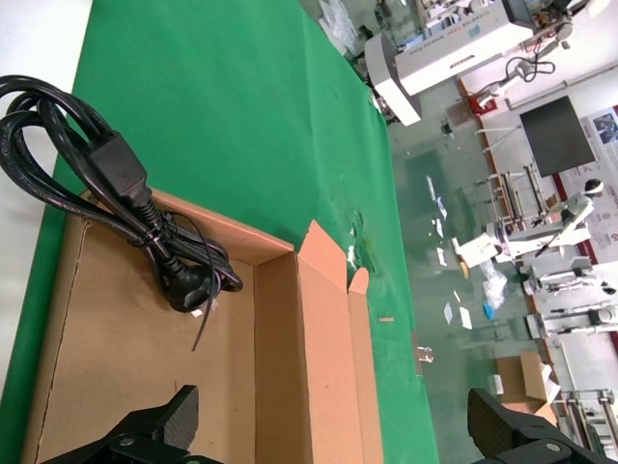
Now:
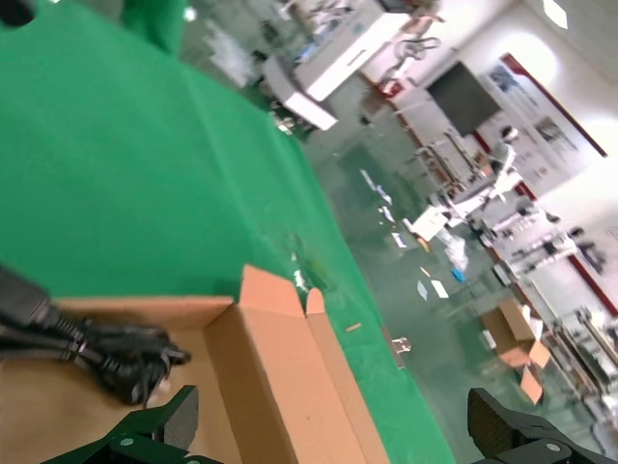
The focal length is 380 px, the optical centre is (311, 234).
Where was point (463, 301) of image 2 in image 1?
[484, 338]
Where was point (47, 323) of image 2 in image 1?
[137, 202]
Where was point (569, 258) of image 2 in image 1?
[611, 335]
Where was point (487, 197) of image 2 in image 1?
[545, 245]
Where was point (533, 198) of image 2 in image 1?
[594, 262]
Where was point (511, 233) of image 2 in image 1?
[557, 289]
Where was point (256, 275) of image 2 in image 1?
[318, 234]
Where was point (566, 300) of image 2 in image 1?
[591, 375]
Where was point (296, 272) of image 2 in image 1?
[351, 247]
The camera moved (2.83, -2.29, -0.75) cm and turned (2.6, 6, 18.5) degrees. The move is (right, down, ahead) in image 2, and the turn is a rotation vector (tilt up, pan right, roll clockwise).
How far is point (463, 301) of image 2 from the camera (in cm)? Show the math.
In image 1: (484, 338)
Lens distortion: small
Corrected for the turn = (484, 338) rotated by (-2.6, -6, -18.5) degrees = (465, 299)
Shift in x = 465 − 463 = 2 px, too small to triangulate
Estimated depth ≈ 398.6 cm
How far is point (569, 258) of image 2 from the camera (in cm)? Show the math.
In image 1: (611, 335)
Lens distortion: small
Corrected for the turn = (611, 335) rotated by (-2.6, -6, -18.5) degrees = (571, 257)
Shift in x = 571 − 569 = 2 px, too small to triangulate
Estimated depth ≈ 547.5 cm
